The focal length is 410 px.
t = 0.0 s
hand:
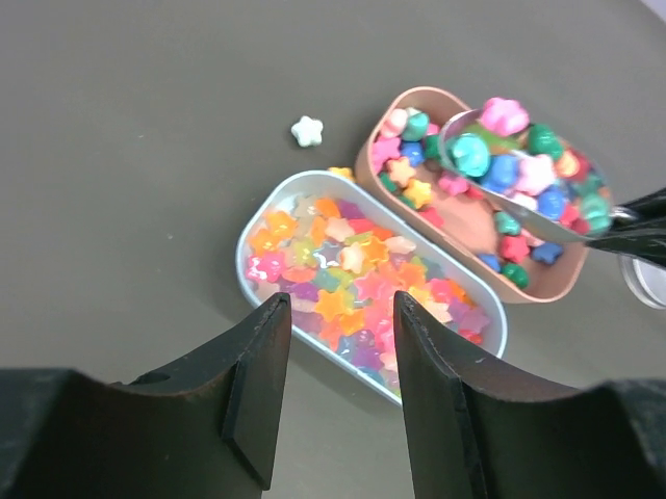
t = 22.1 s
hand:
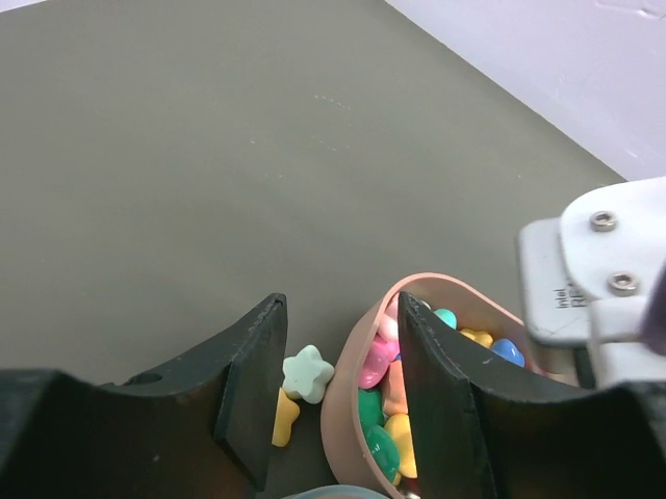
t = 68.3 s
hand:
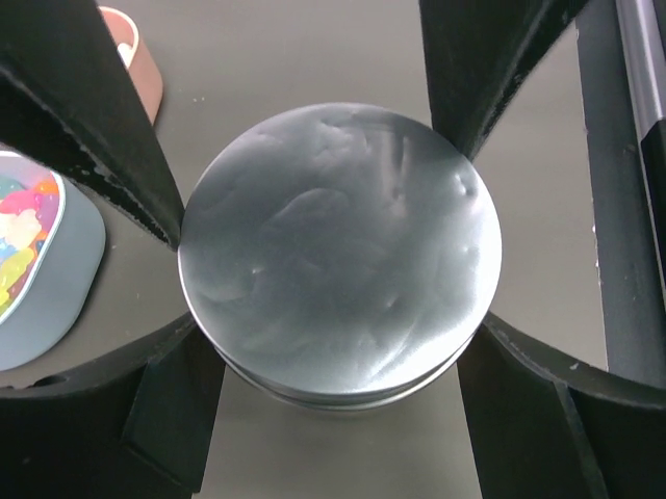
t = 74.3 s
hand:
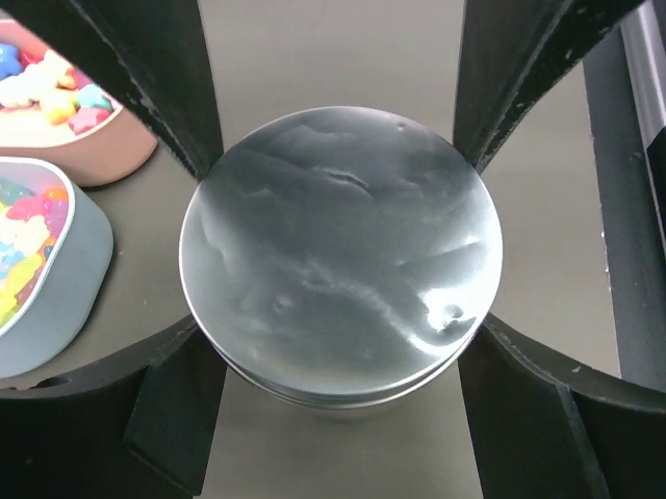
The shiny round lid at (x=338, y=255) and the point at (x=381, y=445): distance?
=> 11.3cm
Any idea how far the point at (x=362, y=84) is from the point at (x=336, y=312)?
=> 21.4cm
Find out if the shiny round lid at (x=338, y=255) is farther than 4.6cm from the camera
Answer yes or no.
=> yes
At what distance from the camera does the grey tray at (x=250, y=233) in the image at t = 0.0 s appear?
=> 25.6cm
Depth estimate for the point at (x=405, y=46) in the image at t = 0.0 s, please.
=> 35.6cm
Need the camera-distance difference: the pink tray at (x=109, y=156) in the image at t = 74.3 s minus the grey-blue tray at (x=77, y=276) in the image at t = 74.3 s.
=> 3.3cm
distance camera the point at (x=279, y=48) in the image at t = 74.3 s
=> 28.9cm
